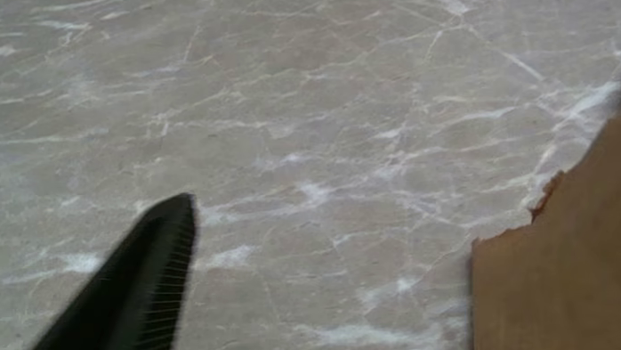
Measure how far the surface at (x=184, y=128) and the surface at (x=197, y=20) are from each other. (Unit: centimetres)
About 9.8 cm.
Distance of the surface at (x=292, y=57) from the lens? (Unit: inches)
About 11.6 in.
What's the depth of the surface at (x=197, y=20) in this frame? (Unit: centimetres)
About 33.4 cm.
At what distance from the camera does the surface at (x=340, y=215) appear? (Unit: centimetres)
About 21.1 cm.
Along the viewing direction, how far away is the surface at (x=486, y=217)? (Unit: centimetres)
About 20.1 cm.
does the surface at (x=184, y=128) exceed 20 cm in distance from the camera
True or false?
True.
